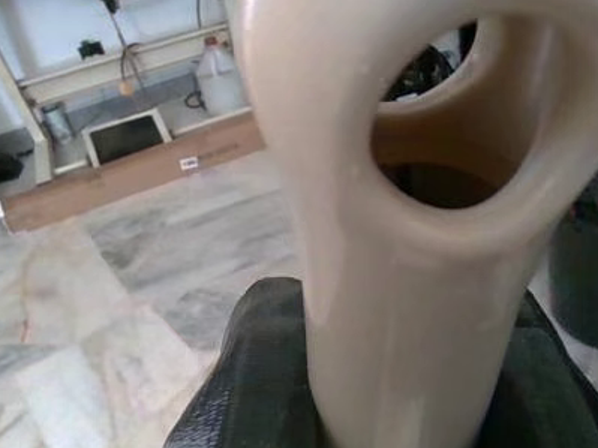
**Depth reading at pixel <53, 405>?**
around 116.9 centimeters

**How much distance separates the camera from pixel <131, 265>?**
around 149.4 centimeters

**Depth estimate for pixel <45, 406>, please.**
around 116.9 centimeters

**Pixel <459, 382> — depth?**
around 5.9 centimeters

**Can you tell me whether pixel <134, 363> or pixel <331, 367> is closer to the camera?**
pixel <331, 367>

